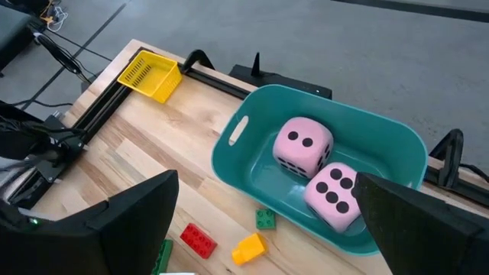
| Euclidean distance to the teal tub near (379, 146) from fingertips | 35.1 cm |
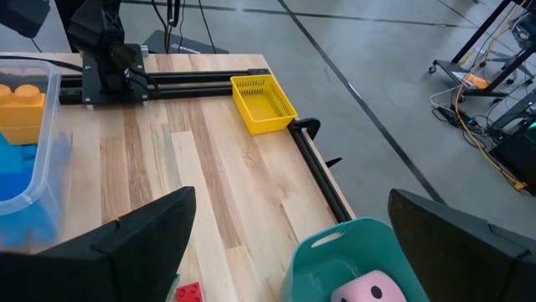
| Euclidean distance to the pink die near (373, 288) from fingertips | 34.9 cm |
